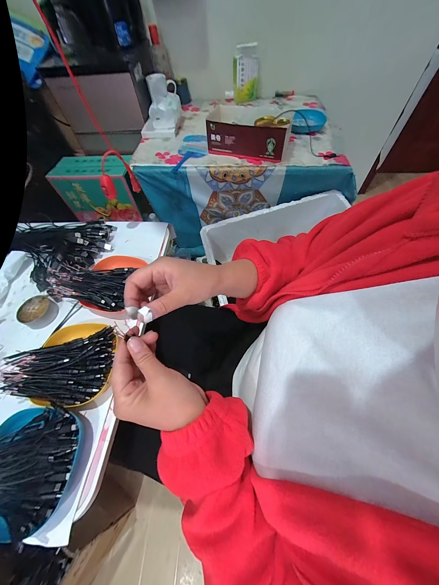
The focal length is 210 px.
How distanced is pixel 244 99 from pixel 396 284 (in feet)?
3.606

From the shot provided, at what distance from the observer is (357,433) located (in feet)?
0.524

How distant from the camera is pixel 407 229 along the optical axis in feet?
0.616

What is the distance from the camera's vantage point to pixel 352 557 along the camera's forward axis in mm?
123

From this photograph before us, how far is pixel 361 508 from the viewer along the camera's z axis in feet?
0.440

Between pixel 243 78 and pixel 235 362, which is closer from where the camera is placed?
pixel 235 362

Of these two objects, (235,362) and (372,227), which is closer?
(372,227)

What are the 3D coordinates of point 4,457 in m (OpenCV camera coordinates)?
(-0.300, 0.231, 0.291)

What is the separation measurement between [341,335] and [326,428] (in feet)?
0.288

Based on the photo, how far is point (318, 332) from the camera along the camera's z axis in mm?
234

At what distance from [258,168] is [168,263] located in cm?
58.1

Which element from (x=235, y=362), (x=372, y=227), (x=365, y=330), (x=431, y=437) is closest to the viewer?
(x=431, y=437)

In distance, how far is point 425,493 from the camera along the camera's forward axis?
124mm

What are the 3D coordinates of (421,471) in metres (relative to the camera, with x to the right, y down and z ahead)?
(0.124, 0.110, 0.127)

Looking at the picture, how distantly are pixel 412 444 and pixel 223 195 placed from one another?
0.774m

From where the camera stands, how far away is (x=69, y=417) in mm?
311

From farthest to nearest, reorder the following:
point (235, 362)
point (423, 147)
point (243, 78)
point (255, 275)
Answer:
1. point (423, 147)
2. point (243, 78)
3. point (235, 362)
4. point (255, 275)

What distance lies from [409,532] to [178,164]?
0.819m

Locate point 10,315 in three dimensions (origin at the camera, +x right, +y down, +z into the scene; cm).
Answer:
(-44.9, 5.0, 44.8)

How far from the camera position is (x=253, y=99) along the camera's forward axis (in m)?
0.904

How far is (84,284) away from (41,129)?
857 mm

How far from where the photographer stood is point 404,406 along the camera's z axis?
150 mm

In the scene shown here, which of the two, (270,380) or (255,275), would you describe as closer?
(270,380)
